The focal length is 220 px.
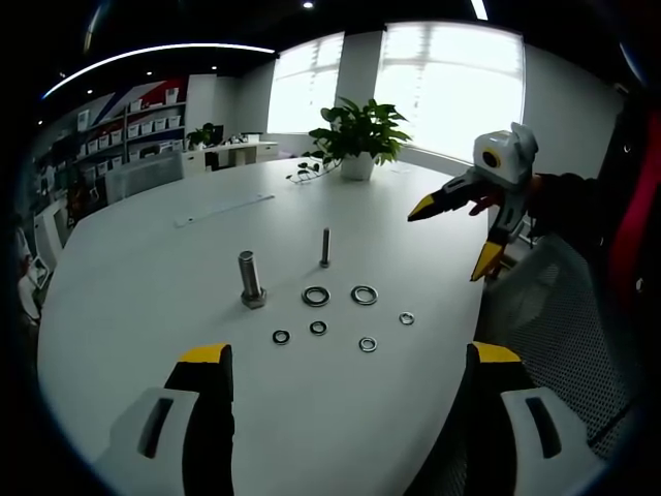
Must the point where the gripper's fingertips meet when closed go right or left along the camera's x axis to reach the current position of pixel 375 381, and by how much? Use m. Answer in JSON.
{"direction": "right", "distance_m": 0.026}

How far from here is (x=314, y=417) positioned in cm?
14.1

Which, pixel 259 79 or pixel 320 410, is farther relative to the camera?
pixel 259 79

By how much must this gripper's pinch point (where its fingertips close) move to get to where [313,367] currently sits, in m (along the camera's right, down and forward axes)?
(-0.032, 0.049, 0.069)

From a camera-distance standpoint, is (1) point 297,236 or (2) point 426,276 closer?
(2) point 426,276

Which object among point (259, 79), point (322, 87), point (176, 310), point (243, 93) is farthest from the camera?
point (243, 93)

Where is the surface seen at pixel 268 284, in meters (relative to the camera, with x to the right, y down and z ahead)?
(-0.101, 0.043, 0.278)

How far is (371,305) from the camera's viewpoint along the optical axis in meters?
0.27

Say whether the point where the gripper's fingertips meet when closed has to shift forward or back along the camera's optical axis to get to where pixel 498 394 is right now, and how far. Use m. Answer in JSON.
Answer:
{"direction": "back", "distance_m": 0.066}

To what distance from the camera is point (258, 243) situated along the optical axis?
367mm

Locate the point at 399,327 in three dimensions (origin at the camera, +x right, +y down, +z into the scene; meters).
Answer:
(0.064, 0.087, 0.239)

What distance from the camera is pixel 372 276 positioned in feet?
1.05

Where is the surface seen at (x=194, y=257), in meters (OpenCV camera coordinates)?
(-0.250, 0.009, 0.305)

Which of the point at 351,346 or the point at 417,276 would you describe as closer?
the point at 351,346

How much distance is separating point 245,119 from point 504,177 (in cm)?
523.1

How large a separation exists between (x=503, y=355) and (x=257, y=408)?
180 millimetres

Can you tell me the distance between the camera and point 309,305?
256mm

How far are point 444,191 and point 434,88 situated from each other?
2.46 m

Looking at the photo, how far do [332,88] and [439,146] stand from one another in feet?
5.85

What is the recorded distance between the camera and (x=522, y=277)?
24.7 centimetres

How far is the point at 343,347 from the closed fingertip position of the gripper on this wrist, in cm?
10.1

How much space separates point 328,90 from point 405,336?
341.3cm

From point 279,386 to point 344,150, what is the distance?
0.81m

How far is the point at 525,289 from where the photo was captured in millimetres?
231

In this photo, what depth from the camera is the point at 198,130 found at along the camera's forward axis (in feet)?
7.20

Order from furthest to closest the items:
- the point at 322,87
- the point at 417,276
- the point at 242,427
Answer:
the point at 322,87 → the point at 417,276 → the point at 242,427

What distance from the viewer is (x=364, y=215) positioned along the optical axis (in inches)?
21.01
